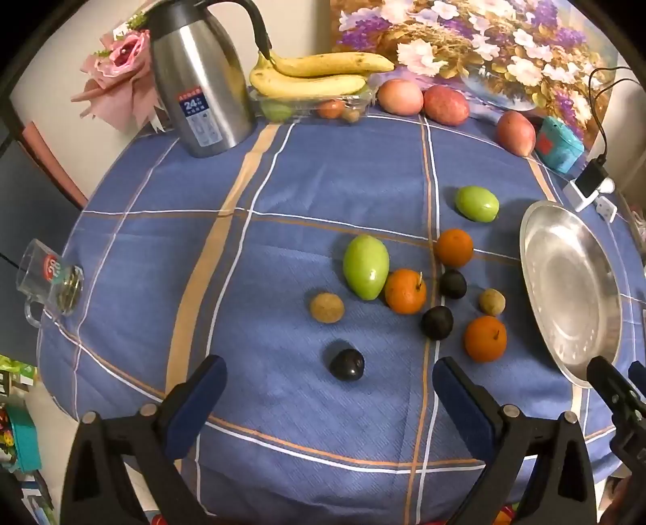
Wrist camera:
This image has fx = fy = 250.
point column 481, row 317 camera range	17.8 cm
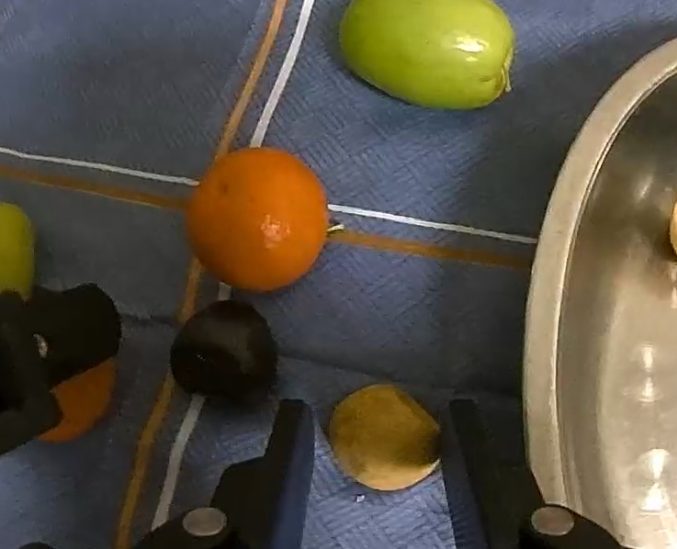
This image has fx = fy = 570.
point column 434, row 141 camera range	16.0 cm
